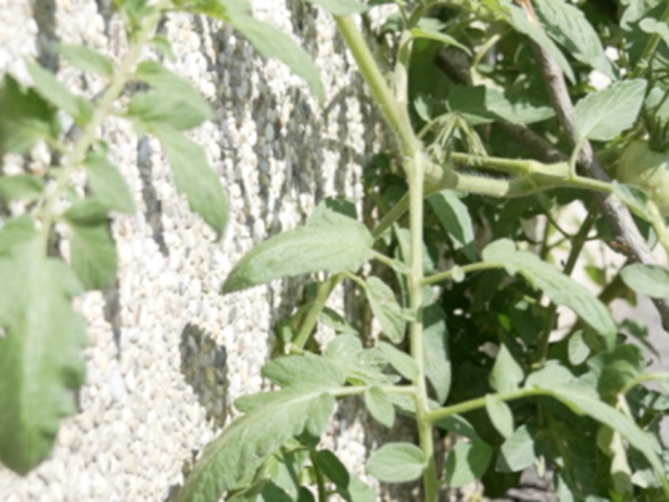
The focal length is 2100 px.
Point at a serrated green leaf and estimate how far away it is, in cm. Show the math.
Position in the image: (24, 341)
Endpoints: (15, 219), (30, 469)
Size in pixels = √((30 - 15)² + (469 - 219)²) = 250 px
Real size ≈ 11.0 cm
Depth = focal length × real size / size in pixels = 2100 × 11.0 / 250 = 92.4 cm
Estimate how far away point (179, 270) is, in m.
1.149
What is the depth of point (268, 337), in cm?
126.1
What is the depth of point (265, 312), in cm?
125.9
